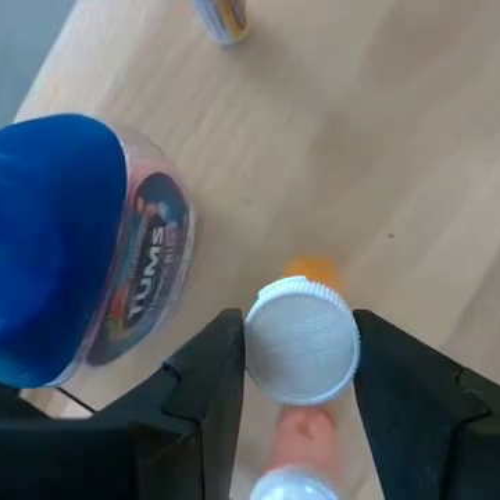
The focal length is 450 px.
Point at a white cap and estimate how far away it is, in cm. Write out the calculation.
Position in the image: (303, 334)
Opposite edges: (302, 277), (302, 404)
Size in pixels = 404 - 277 = 127 px
Real size ≈ 2.8 cm
Distance from the camera = focal length × real size / size in pixels = 450 × 2.8 / 127 = 9.9 cm
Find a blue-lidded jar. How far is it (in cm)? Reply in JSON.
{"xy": [40, 272], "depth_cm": 8.9}
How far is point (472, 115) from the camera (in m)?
0.16
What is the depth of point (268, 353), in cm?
9.7
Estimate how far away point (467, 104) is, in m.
0.16
